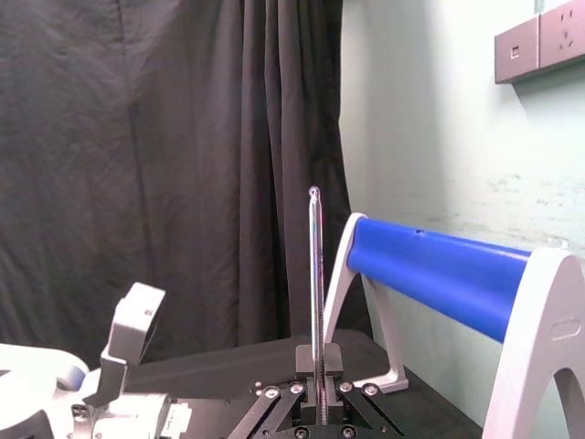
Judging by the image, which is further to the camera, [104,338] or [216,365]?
[104,338]

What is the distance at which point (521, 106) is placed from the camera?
654 millimetres

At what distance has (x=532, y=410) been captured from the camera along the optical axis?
9.41 inches

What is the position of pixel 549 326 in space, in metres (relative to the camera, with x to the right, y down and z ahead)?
(0.167, 0.066, 0.234)

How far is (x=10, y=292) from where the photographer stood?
1.209 metres

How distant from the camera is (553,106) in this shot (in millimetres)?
599

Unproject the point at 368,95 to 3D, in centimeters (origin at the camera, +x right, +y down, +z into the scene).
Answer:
(23.5, -42.0, 116.0)

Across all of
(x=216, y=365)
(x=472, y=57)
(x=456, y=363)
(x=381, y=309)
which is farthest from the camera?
(x=456, y=363)

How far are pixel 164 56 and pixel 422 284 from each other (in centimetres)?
109.5

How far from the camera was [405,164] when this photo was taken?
1.012m

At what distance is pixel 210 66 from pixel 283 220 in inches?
21.85

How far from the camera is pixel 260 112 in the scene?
986 mm

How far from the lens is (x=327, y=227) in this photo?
1001mm

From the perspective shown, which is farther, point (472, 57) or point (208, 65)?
point (208, 65)

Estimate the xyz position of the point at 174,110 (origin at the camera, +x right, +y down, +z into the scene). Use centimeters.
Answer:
(-38.2, -36.1, 112.4)

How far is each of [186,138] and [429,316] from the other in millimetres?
891

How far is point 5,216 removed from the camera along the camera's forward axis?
3.872 ft

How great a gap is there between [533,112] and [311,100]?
20.16 inches

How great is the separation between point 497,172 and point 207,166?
0.797 metres

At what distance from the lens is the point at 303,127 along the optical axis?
2.994 feet

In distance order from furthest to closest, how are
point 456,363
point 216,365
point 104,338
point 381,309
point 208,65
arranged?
point 104,338 → point 208,65 → point 456,363 → point 216,365 → point 381,309

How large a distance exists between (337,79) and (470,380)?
85.1 centimetres

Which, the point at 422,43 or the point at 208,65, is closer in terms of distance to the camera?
the point at 422,43
